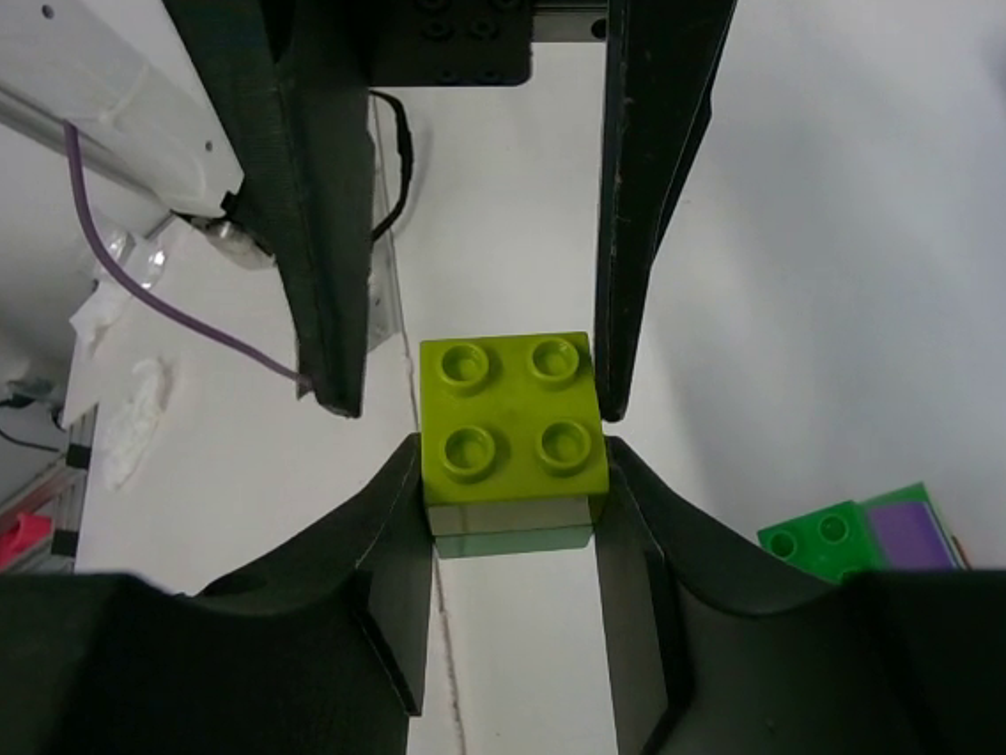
Prompt: Suppose the image were accidentally flipped left-to-right. On which side of centre would the purple brick at (x=909, y=532) then be, left or right?
Response: Left

Prompt: For someone opposite the camera, to bring the purple brick at (x=909, y=532) closer to the green brick at (x=514, y=459), should I say move it to your left or right?
Response: Right

Prompt: Would the lens need a longer focus distance for the purple brick at (x=909, y=532) than for the green brick at (x=514, y=459)?
Response: Yes

Prompt: Suppose you list the objects from nearest to farthest relative to the camera. Is the purple brick at (x=909, y=532) listed earlier than the green brick at (x=514, y=459)?
Response: No

